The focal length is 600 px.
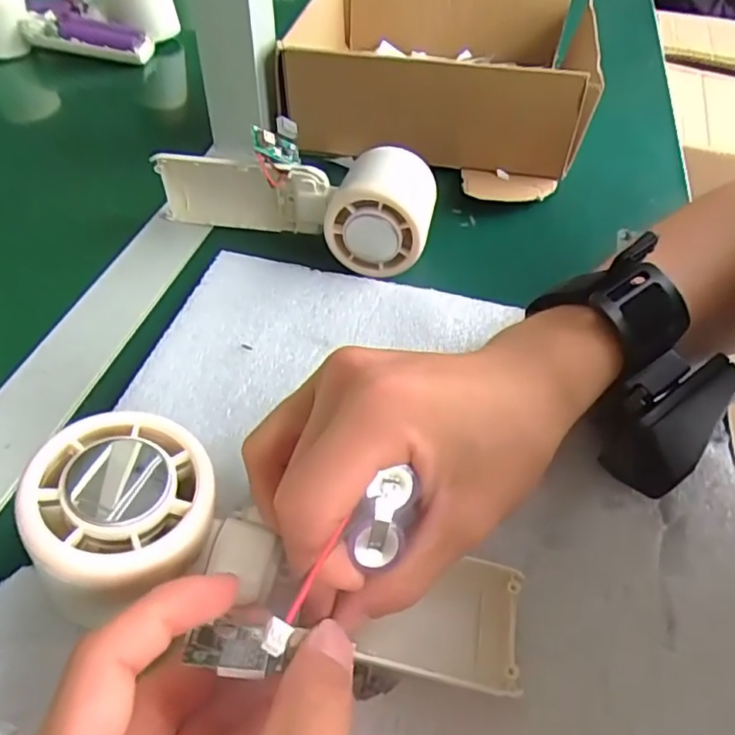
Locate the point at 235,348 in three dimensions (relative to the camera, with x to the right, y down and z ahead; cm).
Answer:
(-6.5, -0.9, 29.5)

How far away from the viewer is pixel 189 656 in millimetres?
168

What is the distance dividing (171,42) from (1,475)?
0.491 m

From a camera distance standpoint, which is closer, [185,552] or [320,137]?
[185,552]

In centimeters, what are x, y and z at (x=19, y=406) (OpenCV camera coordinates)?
(-16.3, 1.8, 28.1)

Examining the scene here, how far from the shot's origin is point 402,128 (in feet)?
1.430

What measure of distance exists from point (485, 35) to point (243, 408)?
51.2 centimetres

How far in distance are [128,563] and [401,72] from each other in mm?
341

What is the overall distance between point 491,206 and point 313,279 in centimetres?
13.6

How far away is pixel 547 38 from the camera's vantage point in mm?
596

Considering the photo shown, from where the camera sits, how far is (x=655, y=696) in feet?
0.649

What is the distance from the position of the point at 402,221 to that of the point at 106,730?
0.255 metres

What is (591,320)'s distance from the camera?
233 mm

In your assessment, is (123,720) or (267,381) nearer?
(123,720)

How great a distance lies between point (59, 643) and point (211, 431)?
95mm

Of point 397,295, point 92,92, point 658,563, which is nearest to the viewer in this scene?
point 658,563

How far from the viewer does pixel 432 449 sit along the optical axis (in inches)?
6.95

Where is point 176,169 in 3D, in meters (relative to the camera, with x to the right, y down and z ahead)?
(-0.113, -0.117, 0.355)

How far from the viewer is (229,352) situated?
0.294 metres

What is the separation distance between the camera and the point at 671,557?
23.0 centimetres

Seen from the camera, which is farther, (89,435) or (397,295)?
(397,295)

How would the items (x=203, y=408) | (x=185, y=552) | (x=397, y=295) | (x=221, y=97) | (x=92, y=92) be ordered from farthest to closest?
(x=92, y=92), (x=221, y=97), (x=397, y=295), (x=203, y=408), (x=185, y=552)

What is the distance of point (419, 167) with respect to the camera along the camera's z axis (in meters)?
0.347
